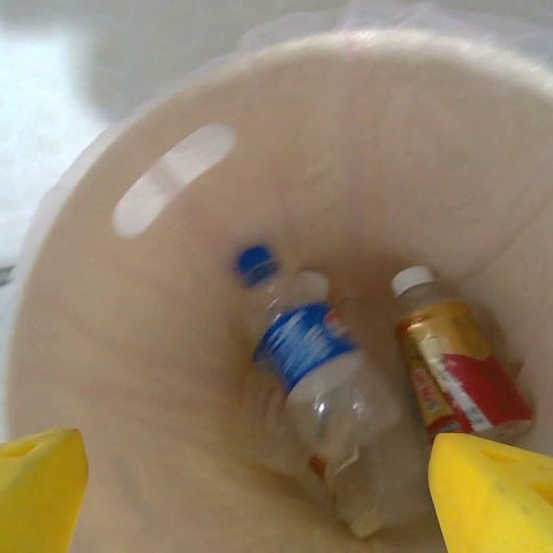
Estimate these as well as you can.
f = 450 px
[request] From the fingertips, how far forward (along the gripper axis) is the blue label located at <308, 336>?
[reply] 0.198 m.
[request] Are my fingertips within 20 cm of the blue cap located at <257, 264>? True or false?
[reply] False.
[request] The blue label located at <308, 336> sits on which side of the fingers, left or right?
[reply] It's right for the blue label located at <308, 336>.
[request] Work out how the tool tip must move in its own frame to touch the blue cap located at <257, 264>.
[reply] The hand-frame displacement from the fingertips to the blue cap located at <257, 264> is 0.002 m left, 0.062 m down and 0.252 m forward.
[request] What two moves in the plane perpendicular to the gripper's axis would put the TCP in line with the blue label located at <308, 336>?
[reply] Move the gripper 0.033 m right and 0.094 m down.
